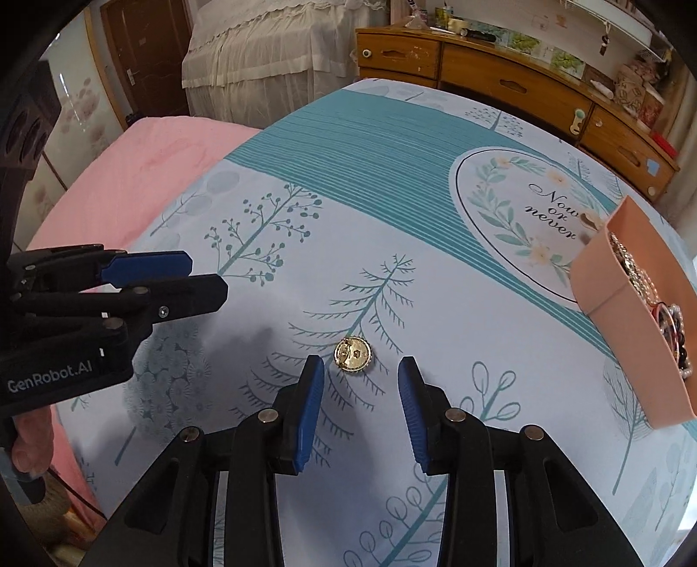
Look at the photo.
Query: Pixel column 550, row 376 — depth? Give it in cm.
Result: Approx. 12.3 centimeters.
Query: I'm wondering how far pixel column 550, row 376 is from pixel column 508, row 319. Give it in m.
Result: Approx. 0.044 meters.
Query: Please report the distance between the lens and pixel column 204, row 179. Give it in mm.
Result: Approx. 227 millimeters.
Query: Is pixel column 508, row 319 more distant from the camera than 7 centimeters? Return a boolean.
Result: True
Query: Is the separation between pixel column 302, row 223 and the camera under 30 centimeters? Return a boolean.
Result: True
